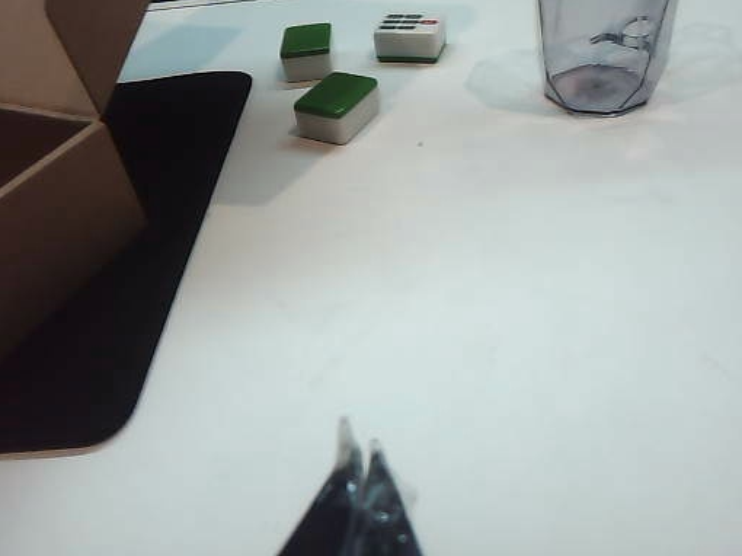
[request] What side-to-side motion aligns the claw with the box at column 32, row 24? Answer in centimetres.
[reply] 19.6 centimetres left.
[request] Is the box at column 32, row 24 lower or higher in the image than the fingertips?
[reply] Higher.
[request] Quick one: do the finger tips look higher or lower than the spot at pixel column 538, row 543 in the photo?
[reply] Higher.
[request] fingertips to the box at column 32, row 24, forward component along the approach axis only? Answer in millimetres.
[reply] 270 millimetres.
